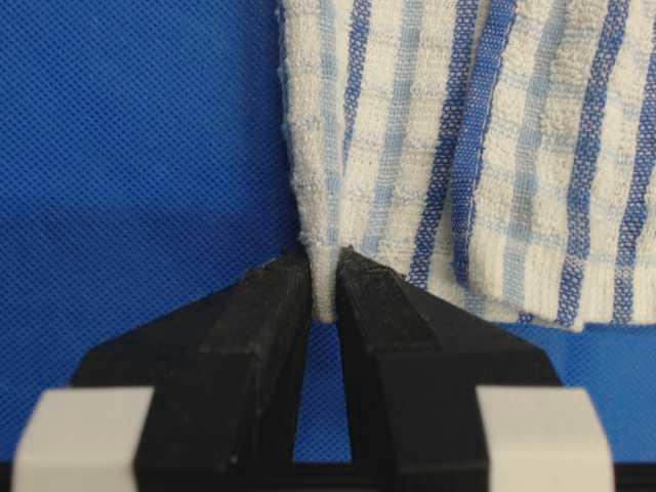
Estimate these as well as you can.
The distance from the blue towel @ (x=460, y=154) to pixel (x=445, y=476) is 0.109 m.
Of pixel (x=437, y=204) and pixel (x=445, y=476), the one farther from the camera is pixel (x=437, y=204).
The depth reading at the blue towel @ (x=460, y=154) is 0.170 m.
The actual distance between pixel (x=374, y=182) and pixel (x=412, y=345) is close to 0.081 m.
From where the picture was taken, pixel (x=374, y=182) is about 0.173 m away.
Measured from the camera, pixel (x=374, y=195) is 0.173 m away.
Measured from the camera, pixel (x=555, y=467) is 0.076 m away.
